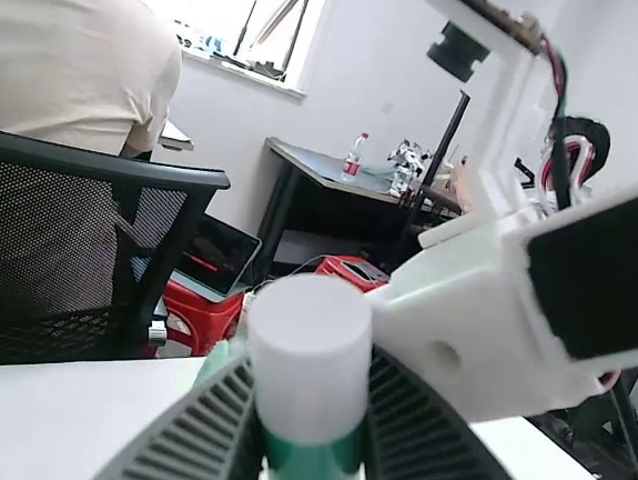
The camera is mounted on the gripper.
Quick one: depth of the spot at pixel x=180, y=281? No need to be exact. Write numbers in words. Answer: one hundred twenty-three centimetres
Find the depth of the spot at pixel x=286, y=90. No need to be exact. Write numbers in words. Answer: two hundred sixteen centimetres
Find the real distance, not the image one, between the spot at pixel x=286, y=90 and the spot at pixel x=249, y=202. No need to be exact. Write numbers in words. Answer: fifty-one centimetres
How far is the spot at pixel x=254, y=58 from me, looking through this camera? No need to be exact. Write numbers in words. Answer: two hundred eleven centimetres
